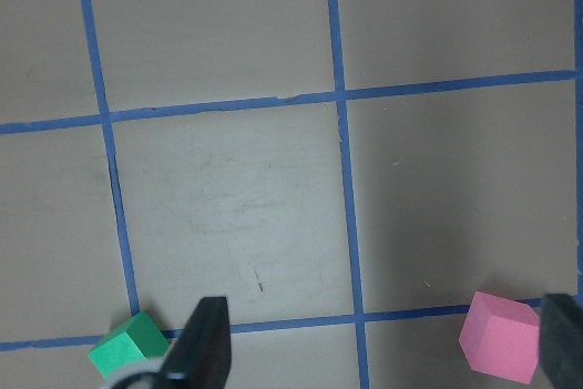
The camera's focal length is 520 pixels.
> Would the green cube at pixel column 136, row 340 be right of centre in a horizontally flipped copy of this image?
yes
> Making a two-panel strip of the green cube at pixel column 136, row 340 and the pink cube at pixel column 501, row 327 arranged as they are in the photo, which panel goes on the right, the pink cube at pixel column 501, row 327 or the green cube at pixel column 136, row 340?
the pink cube
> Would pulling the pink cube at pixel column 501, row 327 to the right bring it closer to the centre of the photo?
no
